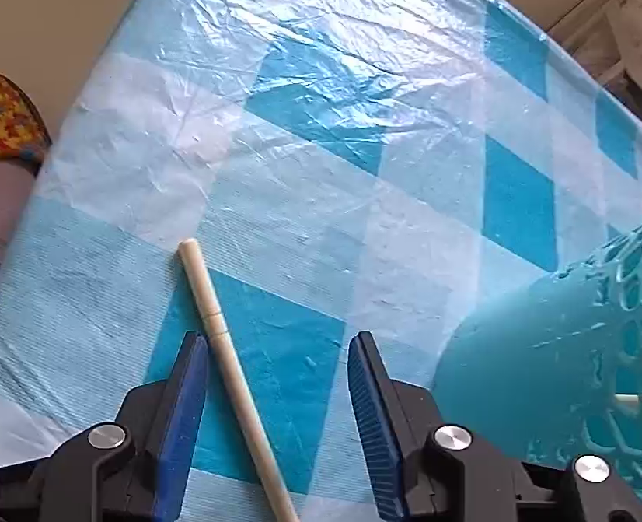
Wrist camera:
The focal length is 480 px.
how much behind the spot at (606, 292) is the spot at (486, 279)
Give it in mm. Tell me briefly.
Close to 82 millimetres.
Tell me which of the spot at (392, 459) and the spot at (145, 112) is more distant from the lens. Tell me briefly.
The spot at (145, 112), I'd say.
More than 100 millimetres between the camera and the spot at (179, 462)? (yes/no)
No
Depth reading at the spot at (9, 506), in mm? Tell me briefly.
Looks like 60 millimetres.
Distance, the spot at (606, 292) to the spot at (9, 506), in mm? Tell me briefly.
It comes to 138 millimetres.
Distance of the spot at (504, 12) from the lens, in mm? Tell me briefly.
It's about 260 millimetres away.
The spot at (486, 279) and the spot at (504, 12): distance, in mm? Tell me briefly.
About 185 millimetres, straight-line.
